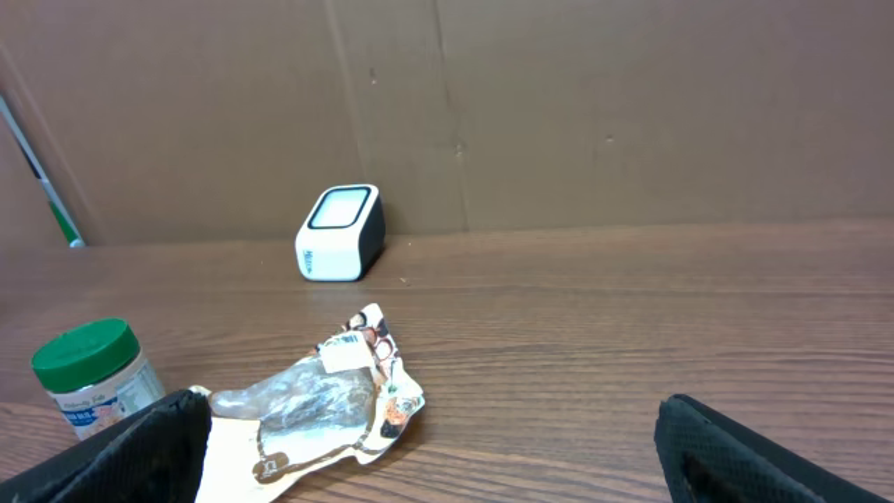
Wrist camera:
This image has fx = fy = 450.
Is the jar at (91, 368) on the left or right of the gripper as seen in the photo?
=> left
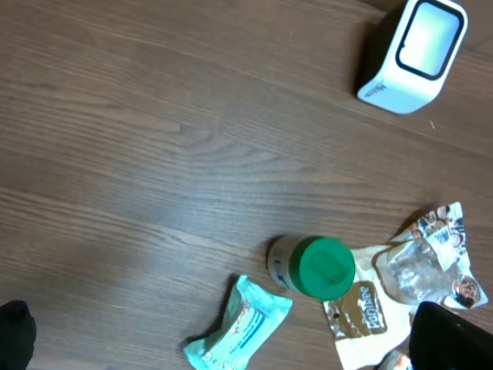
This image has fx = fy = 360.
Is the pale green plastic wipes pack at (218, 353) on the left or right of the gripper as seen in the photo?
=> right
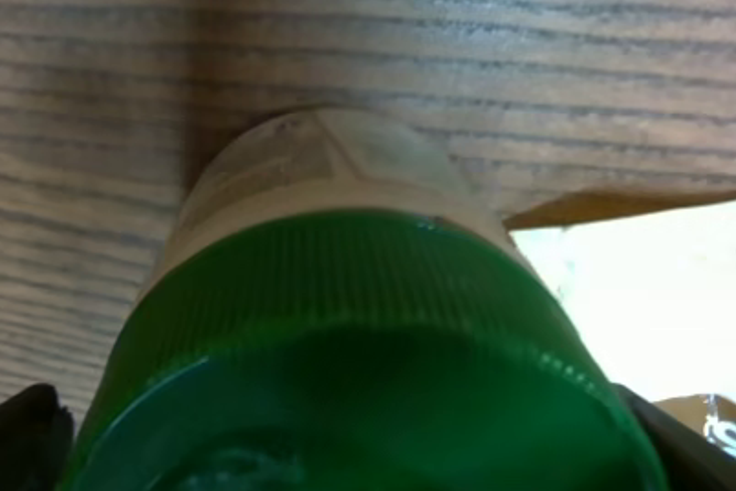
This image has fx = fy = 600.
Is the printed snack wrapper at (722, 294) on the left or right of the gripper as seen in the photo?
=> right
